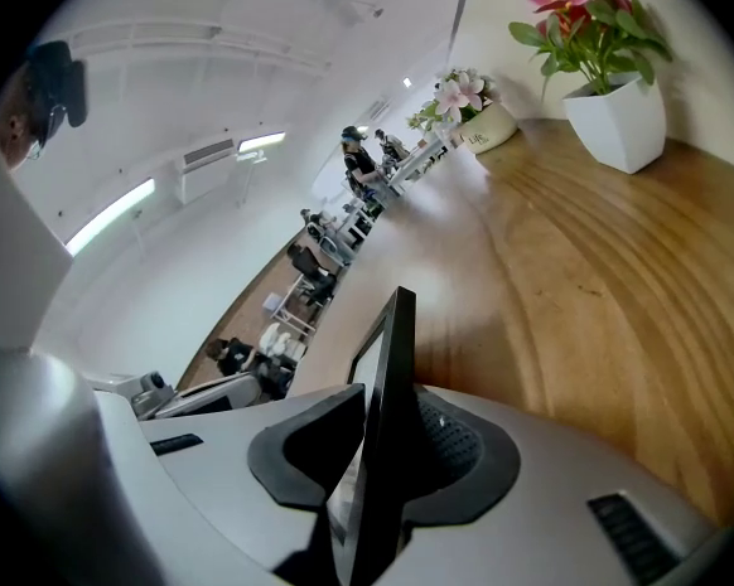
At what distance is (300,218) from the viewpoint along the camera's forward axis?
4.306m

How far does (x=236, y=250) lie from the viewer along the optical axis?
3118 millimetres

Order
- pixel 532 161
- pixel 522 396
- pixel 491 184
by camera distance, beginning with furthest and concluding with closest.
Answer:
1. pixel 491 184
2. pixel 532 161
3. pixel 522 396

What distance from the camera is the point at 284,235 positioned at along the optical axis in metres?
3.879

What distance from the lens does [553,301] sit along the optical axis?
7.9 cm

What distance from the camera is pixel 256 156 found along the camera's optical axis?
107.78 inches

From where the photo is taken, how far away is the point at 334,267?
4.339 m

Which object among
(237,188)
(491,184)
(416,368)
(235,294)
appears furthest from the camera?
(237,188)

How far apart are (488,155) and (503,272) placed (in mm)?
335

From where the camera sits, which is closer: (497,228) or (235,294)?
(497,228)

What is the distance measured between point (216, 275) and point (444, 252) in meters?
3.657

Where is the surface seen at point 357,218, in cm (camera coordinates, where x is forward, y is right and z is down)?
(486.4, -26.9, -197.9)

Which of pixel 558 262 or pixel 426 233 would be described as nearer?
pixel 558 262

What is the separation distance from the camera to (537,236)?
0.109 m

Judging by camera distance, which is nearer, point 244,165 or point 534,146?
point 534,146

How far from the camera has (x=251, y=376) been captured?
161 millimetres

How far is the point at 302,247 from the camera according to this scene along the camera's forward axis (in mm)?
2585

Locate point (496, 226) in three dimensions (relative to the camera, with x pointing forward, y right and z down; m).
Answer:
(0.158, 0.127, -0.067)

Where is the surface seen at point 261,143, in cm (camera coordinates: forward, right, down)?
(258.4, -187.3, -257.1)

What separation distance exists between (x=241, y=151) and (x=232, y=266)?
1.901 meters

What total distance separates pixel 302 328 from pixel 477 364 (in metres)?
3.494

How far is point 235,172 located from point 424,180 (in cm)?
411.3

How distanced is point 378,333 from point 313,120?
5.309m
